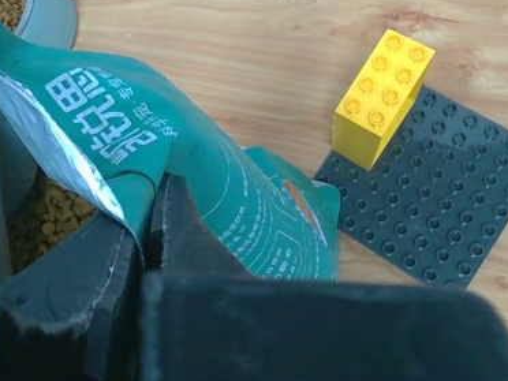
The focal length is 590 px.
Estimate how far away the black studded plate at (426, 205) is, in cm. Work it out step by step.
Real size ≈ 12.8 cm
Edges: (378, 253), (468, 108)
Size in the image = √((468 − 378)² + (253 − 108)²) = 171 px
Depth = focal length × real size ÷ size in the image = 590 × 12.8 ÷ 171 = 44.2 cm
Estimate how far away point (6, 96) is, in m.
0.13
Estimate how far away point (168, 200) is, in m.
0.12
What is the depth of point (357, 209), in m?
0.43
